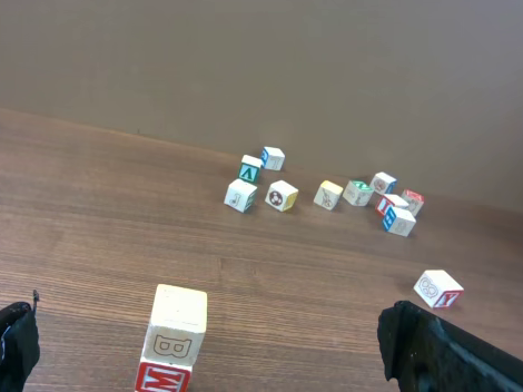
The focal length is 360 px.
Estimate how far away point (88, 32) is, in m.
0.524
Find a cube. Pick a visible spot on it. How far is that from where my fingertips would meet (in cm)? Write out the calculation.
Where the fingertips would meet: pixel (211, 320), depth ≈ 9.5 cm
Cube: pixel (438, 287), depth ≈ 39.3 cm
Forward = object depth - fingertip depth = 39.3 - 9.5 = 29.8 cm
Right of the fingertips ≈ 24.6 cm
Down from the fingertips ≈ 7.0 cm
Distance = √(forward² + right² + down²) = √(29.8² + 24.6² + 7.0²) = 39.3 cm
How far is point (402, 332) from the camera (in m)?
0.088
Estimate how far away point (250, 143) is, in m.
0.631
